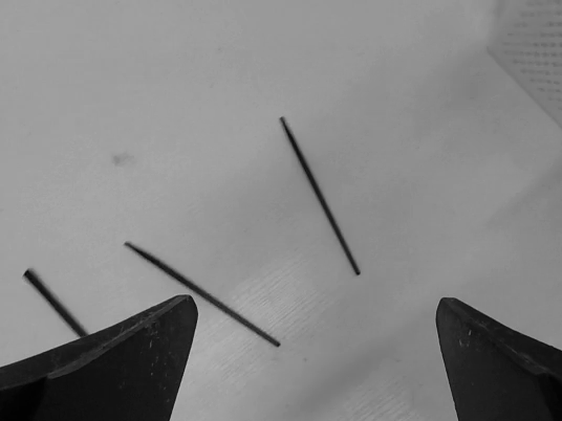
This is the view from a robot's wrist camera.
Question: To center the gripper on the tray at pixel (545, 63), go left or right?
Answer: Right

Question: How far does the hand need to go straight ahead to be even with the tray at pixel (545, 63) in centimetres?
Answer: Roughly 27.3 centimetres

